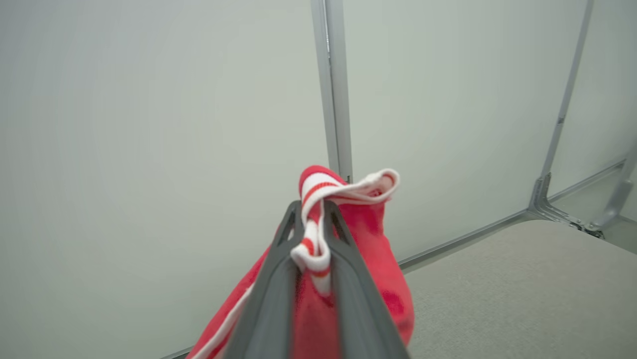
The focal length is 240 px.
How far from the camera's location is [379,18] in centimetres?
54.7

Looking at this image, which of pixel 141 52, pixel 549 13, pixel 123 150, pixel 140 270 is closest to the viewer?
pixel 141 52

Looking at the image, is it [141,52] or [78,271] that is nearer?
[141,52]

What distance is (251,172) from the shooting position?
0.610 metres

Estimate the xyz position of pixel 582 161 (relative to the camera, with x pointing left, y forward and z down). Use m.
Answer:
(-1.153, 1.025, -0.125)

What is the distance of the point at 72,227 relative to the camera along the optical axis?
48.9 centimetres

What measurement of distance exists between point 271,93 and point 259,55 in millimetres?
83

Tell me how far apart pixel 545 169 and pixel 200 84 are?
122.3 centimetres

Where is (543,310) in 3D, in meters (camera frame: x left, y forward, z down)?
(-0.403, 0.422, 0.217)

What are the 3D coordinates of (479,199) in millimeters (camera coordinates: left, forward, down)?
(-575, 869, 34)

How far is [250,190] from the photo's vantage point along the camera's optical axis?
626 mm

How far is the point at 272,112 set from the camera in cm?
57.9

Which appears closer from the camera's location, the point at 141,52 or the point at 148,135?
the point at 141,52

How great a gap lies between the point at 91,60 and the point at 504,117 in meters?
1.077

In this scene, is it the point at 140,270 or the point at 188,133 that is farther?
the point at 140,270

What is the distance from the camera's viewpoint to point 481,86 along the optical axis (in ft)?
2.284

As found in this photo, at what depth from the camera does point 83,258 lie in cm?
51.8

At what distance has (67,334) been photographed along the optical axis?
1.824 ft

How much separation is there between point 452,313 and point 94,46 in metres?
0.798

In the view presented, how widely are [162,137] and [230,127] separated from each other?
0.137m

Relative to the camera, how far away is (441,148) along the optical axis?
0.704m

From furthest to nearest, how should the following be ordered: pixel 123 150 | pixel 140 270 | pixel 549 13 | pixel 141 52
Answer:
pixel 549 13, pixel 140 270, pixel 123 150, pixel 141 52

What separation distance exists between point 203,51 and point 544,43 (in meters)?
0.961
